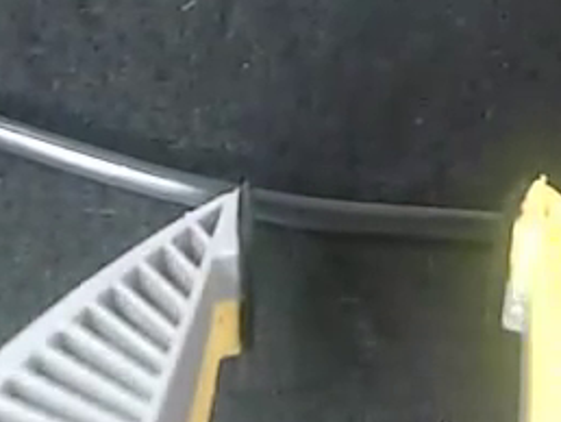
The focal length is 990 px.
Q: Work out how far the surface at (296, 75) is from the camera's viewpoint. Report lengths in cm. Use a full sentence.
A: The depth of the surface at (296, 75) is 14 centimeters.
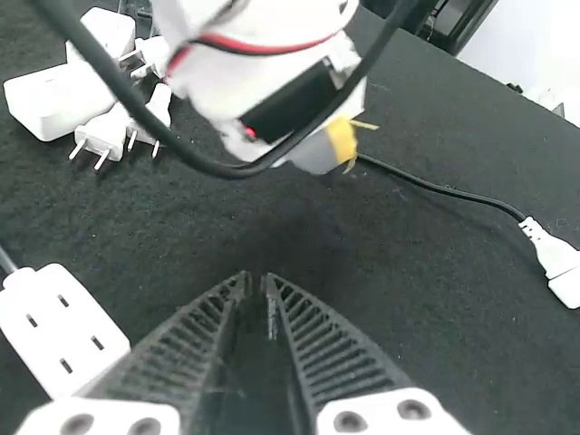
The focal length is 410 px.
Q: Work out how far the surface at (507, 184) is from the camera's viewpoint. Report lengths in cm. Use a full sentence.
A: The depth of the surface at (507, 184) is 29 centimeters.
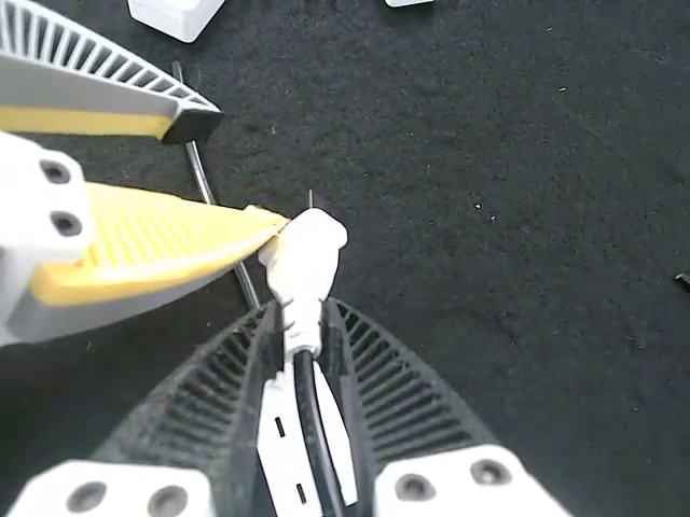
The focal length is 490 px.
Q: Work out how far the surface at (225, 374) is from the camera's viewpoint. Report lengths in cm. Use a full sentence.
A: The depth of the surface at (225, 374) is 10 centimeters.
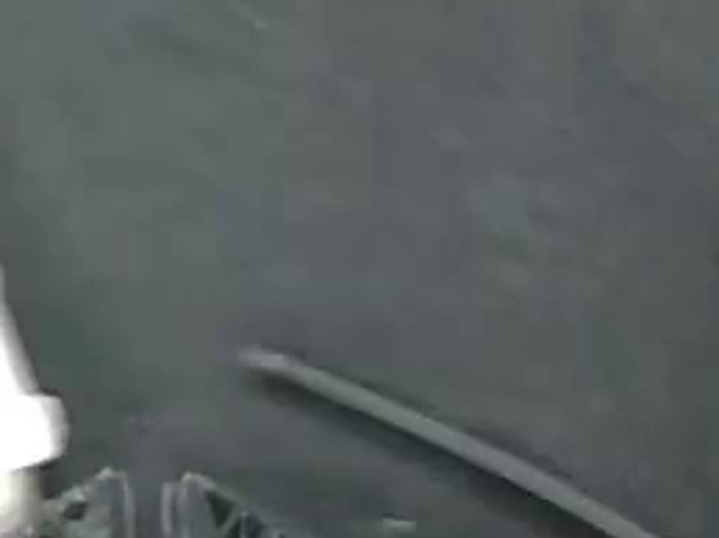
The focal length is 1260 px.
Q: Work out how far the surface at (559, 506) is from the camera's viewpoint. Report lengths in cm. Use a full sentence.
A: The depth of the surface at (559, 506) is 14 centimeters.
